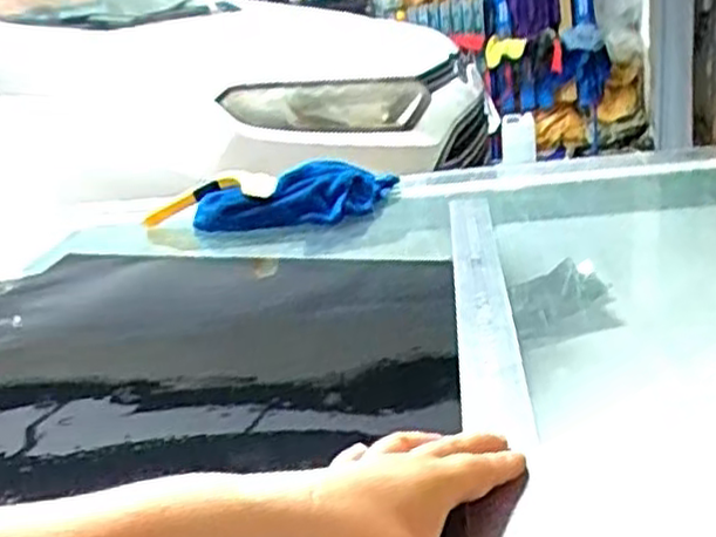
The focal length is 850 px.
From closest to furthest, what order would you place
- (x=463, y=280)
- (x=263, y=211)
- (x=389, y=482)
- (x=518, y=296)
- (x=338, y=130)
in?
(x=389, y=482)
(x=463, y=280)
(x=263, y=211)
(x=338, y=130)
(x=518, y=296)

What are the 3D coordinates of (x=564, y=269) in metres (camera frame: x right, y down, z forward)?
(0.616, 0.002, 2.546)

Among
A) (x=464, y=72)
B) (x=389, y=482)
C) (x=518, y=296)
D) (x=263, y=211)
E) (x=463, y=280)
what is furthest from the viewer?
(x=518, y=296)

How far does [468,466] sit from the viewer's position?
0.358 metres

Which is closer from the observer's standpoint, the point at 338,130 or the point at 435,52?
the point at 338,130

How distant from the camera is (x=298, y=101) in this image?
1.914 meters

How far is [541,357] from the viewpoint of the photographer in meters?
2.606

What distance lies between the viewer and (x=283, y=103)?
201.0 cm

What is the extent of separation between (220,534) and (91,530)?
0.044 m

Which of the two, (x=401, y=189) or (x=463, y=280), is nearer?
(x=463, y=280)

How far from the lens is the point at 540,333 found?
255.2cm

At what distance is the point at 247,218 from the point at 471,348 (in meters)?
0.395

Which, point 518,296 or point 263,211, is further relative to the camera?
point 518,296

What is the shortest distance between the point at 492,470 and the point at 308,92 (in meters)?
1.585

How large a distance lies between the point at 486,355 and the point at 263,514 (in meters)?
0.268

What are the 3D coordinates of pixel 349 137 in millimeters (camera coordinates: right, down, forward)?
(-19, -296, 1915)

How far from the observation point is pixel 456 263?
71.1 cm

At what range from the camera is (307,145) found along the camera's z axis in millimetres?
1951

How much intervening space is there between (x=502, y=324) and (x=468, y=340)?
0.025m

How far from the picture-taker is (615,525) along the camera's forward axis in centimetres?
152.0

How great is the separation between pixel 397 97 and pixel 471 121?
0.321 m

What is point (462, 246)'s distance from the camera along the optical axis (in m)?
0.750

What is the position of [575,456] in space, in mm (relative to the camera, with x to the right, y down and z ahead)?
(449, 387, 1757)
